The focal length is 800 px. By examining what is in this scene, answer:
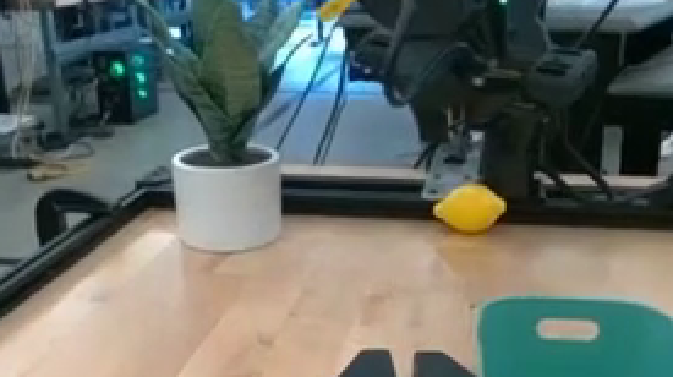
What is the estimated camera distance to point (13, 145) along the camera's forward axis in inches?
161.61

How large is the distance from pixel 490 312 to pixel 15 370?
11.63 inches

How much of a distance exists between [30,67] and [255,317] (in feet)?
13.54

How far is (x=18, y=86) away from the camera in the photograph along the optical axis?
4.51m

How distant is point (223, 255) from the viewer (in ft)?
2.19

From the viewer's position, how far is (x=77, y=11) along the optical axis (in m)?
4.66

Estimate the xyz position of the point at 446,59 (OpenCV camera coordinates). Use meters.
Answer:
(0.079, -0.092, 0.582)

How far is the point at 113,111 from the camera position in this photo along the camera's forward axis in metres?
4.83

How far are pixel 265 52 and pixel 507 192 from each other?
261 mm

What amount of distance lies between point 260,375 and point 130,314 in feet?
0.44

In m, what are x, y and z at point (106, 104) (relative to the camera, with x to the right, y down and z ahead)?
(-1.379, -0.499, 4.798)

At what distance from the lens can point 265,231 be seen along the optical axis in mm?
693

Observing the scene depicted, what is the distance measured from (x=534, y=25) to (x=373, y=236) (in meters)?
0.23

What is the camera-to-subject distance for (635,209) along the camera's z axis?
2.362 feet

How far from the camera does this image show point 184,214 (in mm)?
693

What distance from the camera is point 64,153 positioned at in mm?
4147

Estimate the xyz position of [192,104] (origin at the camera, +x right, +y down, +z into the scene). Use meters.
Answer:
(-0.123, -0.071, 0.680)

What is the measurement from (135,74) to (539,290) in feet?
14.80
